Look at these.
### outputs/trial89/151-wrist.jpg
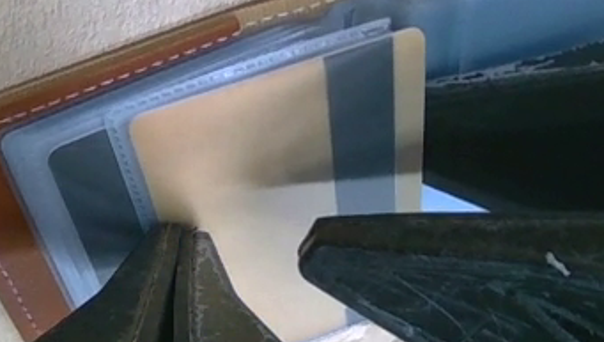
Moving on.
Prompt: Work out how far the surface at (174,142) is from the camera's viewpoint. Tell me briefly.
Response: Estimated at 13.6 cm.

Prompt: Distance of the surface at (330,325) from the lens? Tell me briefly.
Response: Somewhere near 19.7 cm.

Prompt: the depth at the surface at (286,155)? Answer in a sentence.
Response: The surface at (286,155) sits about 14.9 cm away.

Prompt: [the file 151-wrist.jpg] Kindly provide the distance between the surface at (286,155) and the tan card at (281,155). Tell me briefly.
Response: Close to 0.1 cm.

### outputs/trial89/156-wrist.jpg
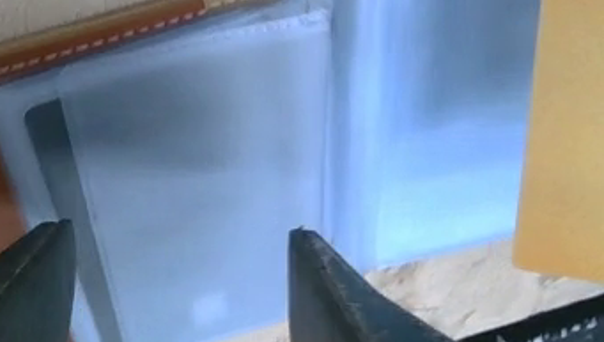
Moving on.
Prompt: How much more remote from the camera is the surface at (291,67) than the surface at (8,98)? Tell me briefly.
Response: Looks like 2.5 cm.

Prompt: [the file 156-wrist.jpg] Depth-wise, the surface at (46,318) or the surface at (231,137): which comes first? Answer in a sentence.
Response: The surface at (46,318) is nearer the lens.

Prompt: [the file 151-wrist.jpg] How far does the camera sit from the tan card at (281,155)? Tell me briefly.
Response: Around 14.9 cm.

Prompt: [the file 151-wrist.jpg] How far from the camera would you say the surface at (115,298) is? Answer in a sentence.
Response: It's roughly 10.1 cm from the lens.

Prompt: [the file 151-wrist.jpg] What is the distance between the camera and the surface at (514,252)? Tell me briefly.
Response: Roughly 12.0 cm.

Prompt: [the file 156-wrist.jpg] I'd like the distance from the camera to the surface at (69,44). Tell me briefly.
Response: 13.6 cm from the camera.

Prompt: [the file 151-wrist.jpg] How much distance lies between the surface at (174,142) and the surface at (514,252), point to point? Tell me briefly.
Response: Around 6.0 cm, point to point.

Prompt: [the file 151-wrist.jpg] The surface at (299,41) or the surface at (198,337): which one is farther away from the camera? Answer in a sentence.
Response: That's the surface at (299,41).

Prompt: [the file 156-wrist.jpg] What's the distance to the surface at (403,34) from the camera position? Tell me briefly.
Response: Roughly 16.5 cm from the viewpoint.

